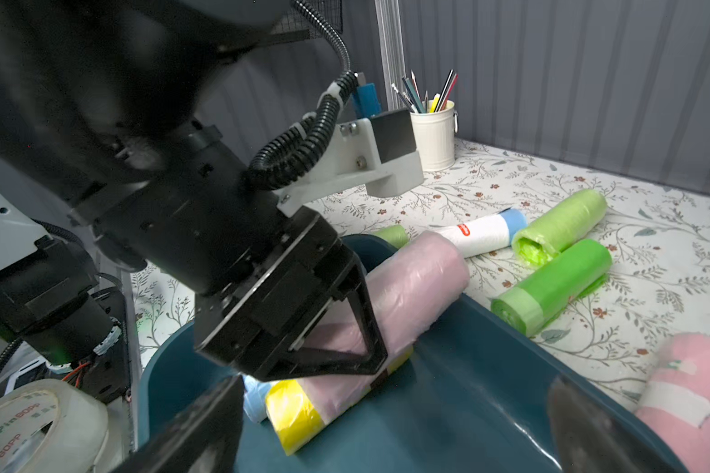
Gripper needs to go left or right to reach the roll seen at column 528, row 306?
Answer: Right.
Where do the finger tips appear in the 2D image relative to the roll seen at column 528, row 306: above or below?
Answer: Below.
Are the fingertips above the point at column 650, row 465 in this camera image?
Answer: Yes.
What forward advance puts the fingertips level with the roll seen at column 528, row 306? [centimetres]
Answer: 17.1 cm.
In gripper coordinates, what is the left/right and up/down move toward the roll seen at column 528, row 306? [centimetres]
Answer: 12.5 cm right; 11.5 cm down.
